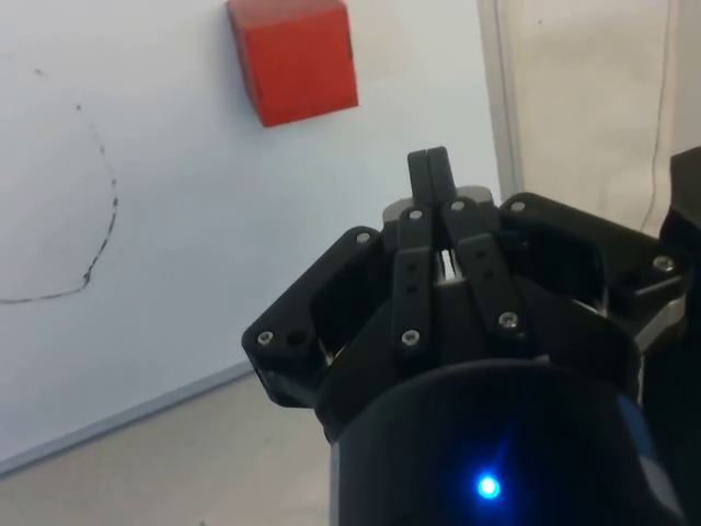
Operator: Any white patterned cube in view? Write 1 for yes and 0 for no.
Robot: 0
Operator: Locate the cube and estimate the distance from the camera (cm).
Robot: [294, 57], 30.9 centimeters
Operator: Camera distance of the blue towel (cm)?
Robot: Blue towel not visible
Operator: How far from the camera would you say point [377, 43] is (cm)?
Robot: 36.8 centimeters
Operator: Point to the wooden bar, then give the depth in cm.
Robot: Not in the image
